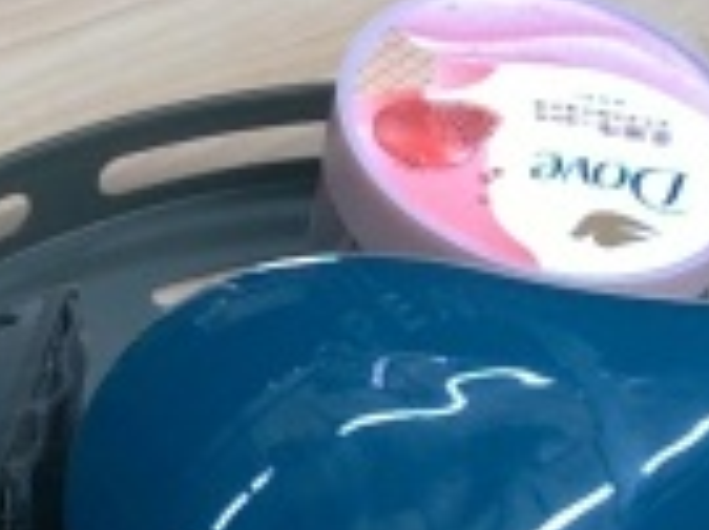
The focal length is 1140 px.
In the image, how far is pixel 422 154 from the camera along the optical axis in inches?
9.96

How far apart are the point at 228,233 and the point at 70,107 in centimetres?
7.0

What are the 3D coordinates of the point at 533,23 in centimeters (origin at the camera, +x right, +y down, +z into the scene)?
(4.2, -5.8, 28.8)

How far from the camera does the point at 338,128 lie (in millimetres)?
256

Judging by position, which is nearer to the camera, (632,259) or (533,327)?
(533,327)

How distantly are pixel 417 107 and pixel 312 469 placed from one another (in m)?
0.20

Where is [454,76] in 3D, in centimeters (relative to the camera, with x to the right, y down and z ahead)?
(2.2, -4.3, 27.1)

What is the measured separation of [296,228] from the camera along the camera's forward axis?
326 millimetres

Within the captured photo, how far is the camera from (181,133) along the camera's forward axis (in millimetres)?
302

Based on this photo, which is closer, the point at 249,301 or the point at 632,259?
the point at 249,301

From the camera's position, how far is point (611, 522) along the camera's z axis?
0.243 ft

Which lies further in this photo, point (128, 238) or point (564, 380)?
point (128, 238)

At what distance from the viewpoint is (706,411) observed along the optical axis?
0.08 m

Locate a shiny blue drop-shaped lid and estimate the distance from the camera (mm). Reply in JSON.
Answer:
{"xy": [443, 506], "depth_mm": 72}

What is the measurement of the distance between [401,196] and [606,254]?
4.3 cm

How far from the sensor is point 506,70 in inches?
10.82

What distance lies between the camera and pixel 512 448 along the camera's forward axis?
0.07m

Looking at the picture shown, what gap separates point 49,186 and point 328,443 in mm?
230
